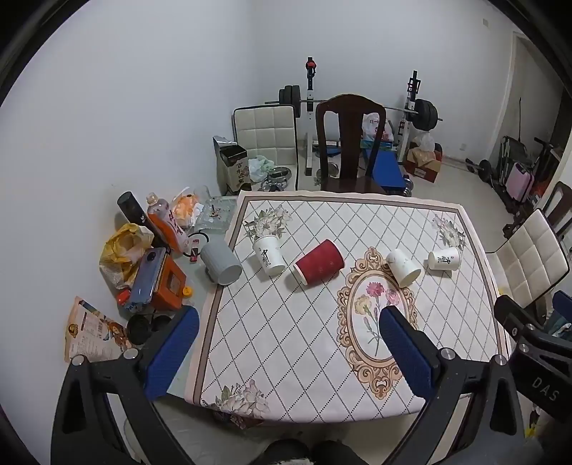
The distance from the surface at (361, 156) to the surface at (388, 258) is 64.7 inches.
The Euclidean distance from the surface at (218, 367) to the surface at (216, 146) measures 42.0 inches.
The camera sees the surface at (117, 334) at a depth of 16.6 inches.
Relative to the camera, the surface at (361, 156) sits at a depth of 74.1 inches.
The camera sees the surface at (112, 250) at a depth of 16.9 inches.
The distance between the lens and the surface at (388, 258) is 21.6 inches.
